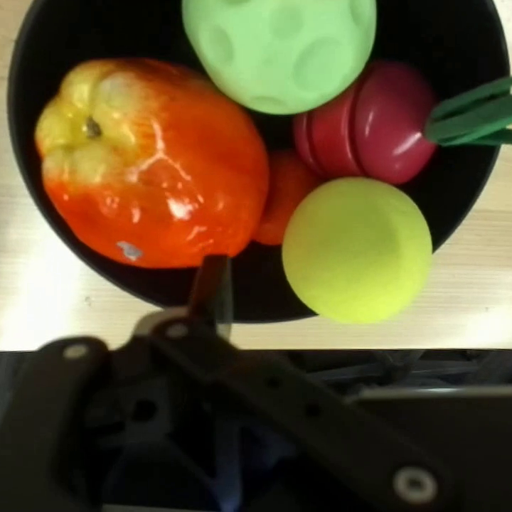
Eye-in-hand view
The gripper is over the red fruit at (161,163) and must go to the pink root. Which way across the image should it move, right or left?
right
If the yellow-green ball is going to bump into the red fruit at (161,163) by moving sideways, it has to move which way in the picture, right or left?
left
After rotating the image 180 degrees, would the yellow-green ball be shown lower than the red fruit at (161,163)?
no
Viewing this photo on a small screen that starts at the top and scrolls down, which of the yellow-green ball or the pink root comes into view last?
the yellow-green ball
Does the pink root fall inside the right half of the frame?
yes
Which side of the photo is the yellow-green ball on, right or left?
right
